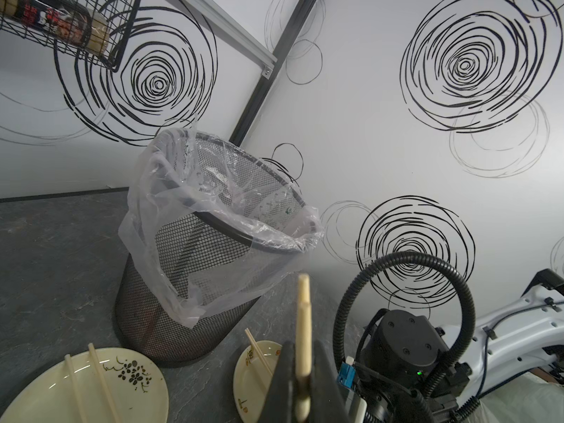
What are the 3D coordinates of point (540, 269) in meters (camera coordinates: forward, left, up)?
(0.548, -0.660, -0.137)

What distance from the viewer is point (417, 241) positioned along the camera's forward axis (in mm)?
661

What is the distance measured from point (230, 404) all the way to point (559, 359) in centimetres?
50.1

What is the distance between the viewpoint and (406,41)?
60.0 cm

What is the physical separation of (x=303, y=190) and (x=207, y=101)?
1.215 feet

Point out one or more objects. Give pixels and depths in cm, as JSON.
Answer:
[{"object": "cream plate", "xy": [55, 395], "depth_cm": 28.5}, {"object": "small plate", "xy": [253, 370], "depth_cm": 42.7}]

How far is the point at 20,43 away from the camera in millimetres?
363

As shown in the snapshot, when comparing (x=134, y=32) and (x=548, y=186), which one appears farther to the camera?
(x=548, y=186)

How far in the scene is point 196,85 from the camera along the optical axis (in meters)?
0.611

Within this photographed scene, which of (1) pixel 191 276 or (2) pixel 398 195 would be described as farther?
(2) pixel 398 195

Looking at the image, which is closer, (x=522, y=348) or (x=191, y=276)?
(x=191, y=276)

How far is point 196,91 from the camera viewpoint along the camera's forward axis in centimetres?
62.1

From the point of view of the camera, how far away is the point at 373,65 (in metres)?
0.641

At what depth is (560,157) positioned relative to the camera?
503 mm

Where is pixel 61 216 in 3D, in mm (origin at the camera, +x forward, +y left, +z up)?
(464, 397, -9)

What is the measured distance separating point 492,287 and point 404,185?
0.350 metres

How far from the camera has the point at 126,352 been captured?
341 millimetres

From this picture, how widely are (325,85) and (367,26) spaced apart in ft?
0.563
